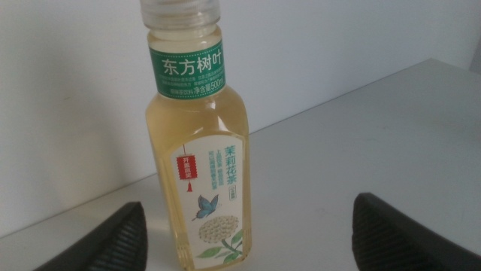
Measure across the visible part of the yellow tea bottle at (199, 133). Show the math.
Real size ~ 6.2 cm
Edges: (150, 137), (248, 131)
Size in the image = sqrt((248 - 150)**2 + (137 - 131)**2) = 98 px
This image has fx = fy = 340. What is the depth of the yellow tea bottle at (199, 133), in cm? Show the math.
Depth = focal length * real size / size in the image = 340 * 6.2 / 98 = 21.5 cm
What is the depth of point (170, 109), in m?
0.199
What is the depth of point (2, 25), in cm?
23.4
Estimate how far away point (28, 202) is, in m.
0.304
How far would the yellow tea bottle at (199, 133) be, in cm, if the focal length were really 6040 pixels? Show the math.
Depth = focal length * real size / size in the image = 6040 * 6.2 / 98 = 382.1 cm
